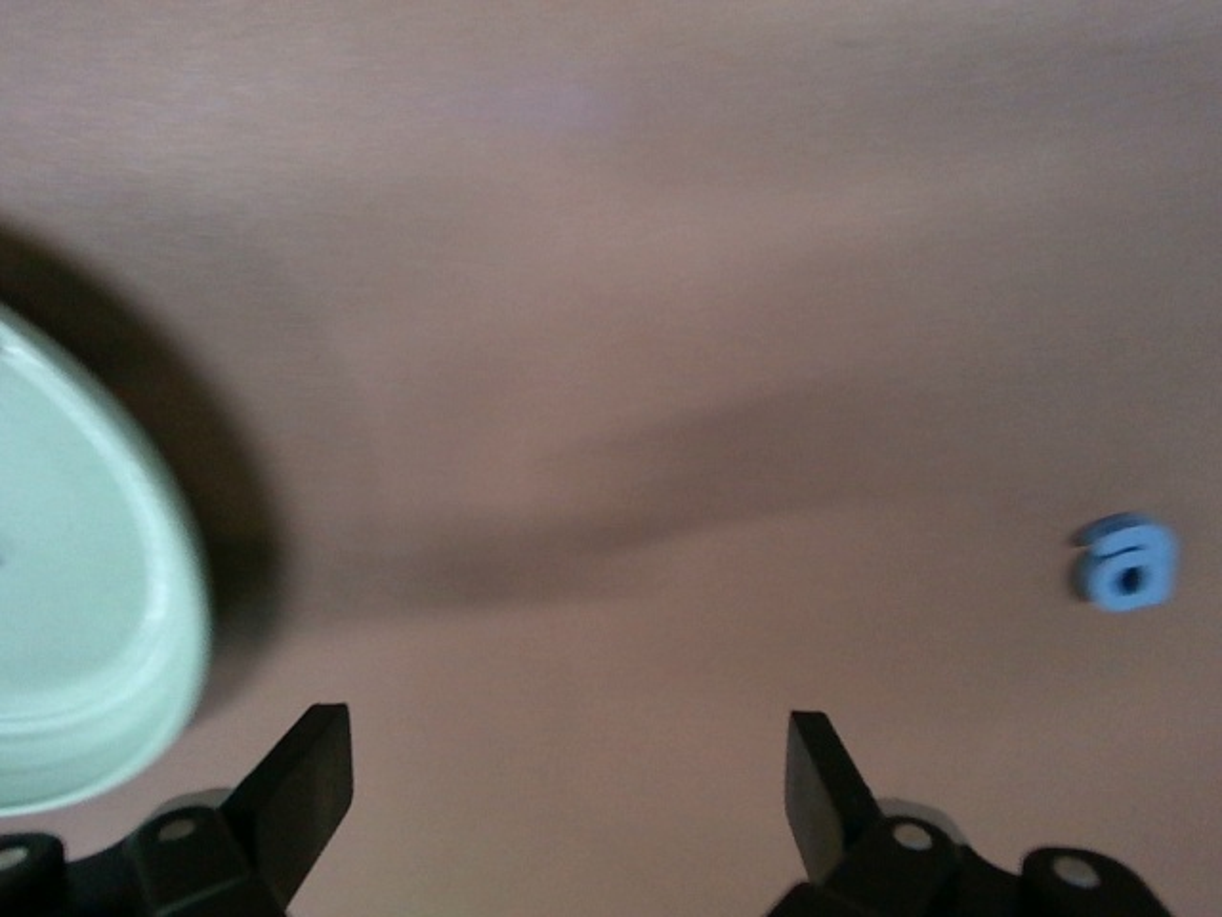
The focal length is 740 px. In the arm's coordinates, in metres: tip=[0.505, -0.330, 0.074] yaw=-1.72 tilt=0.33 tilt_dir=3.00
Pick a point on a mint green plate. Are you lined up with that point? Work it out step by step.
Mint green plate: at (104, 593)
Where the gripper would land: (582, 557)
Gap right in the picture ~ -0.153 m
Gap up in the picture ~ -0.005 m
Picture right, in the arm's axes = (cos(yaw), sin(yaw)) = (cos(-1.72), sin(-1.72)) = (-0.149, -0.989)
Picture up, in the arm's axes = (-sin(yaw), cos(yaw)) = (0.989, -0.149)
Move = gap right * picture right + gap up * picture up = -0.153 * (-0.149, -0.989) + (-0.005) * (0.989, -0.149) = (0.018, 0.152) m
Target = tip + move = (0.505, -0.330) + (0.018, 0.152) = (0.523, -0.178) m
Distance to move = sqrt(0.018**2 + 0.152**2) = 0.153 m
Lined up (within 0.02 m)? 0.153 >= 0.02, so no
